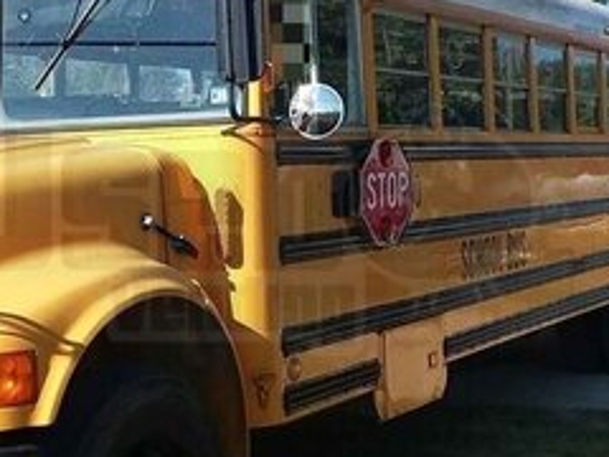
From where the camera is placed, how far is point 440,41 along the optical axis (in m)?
6.02

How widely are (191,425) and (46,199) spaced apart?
880 mm

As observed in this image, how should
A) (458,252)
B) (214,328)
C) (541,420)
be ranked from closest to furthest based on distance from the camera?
(214,328) → (458,252) → (541,420)

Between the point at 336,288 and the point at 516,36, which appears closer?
the point at 336,288

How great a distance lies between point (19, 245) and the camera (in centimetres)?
381

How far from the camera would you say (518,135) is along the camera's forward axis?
22.7ft

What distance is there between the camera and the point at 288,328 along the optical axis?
15.2 feet

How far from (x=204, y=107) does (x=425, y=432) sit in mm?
3374

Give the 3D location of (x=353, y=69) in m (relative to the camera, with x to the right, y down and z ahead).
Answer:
(0.19, -0.63, 5.15)

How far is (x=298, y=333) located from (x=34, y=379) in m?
1.40

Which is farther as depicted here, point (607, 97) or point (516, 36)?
point (607, 97)

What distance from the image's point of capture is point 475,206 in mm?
6304

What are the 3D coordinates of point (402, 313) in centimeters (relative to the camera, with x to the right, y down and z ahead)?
(41, 36, 554)

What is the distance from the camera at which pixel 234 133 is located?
4.37 meters

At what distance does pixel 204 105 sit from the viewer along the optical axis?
446 cm

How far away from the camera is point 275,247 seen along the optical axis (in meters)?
4.52

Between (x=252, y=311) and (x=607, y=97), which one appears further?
(x=607, y=97)

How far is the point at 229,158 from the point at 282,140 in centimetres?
25

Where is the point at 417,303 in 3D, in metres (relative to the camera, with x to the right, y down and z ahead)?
(0.49, 0.33, 5.68)

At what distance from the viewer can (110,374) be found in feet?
12.8

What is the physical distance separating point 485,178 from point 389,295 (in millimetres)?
1251

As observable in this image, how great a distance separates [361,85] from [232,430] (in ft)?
4.97

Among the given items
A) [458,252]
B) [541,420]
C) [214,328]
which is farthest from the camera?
[541,420]
